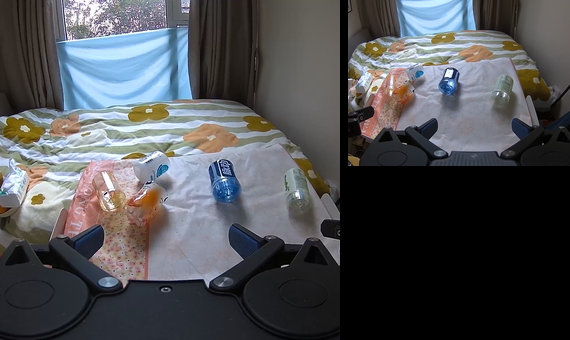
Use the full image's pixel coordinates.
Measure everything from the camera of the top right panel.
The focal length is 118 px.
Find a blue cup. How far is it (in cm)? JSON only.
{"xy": [449, 83], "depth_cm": 38.3}
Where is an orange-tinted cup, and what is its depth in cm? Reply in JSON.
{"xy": [407, 91], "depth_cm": 37.2}
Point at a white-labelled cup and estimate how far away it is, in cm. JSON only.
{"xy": [416, 73], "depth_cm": 44.2}
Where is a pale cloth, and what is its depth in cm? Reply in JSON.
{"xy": [469, 125], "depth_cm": 33.7}
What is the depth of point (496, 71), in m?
0.50
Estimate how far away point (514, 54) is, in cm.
88.2
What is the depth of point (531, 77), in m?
0.62
